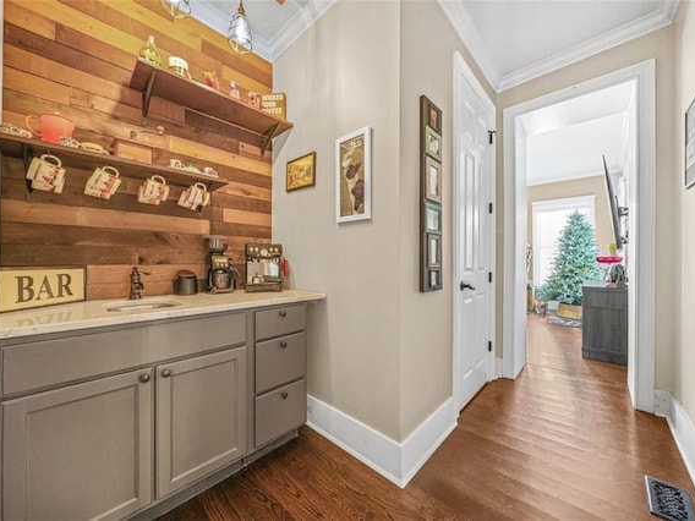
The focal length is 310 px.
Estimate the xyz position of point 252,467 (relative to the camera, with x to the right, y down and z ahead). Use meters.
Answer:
(-0.50, 1.10, 1.63)

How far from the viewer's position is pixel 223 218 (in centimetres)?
212

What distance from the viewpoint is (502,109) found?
2903 mm

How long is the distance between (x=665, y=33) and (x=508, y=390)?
9.41 ft

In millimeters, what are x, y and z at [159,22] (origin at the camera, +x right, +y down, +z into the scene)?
(-1167, -1478, 1901)

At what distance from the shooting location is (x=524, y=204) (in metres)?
3.13

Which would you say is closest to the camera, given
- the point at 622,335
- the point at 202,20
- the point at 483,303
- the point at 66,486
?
the point at 66,486

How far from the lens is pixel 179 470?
1.33 meters

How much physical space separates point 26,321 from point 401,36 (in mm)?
2006

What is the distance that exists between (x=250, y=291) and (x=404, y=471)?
4.25 ft

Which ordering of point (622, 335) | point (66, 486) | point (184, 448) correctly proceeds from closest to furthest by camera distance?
1. point (66, 486)
2. point (184, 448)
3. point (622, 335)

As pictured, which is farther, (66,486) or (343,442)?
(343,442)

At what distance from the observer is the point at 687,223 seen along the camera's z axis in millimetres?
1888

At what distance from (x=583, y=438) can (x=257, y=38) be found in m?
3.50

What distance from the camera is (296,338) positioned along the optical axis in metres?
1.82

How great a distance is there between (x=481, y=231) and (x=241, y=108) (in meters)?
2.04

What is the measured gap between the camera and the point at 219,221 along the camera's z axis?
211 centimetres

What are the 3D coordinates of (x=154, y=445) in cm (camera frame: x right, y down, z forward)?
(-80, 77, 127)

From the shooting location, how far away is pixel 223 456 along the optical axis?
4.83 feet

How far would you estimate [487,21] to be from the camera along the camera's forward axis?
2182 mm

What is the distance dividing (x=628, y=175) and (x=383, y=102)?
3821 mm

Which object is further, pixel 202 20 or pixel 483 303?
pixel 483 303

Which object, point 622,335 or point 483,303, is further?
point 622,335
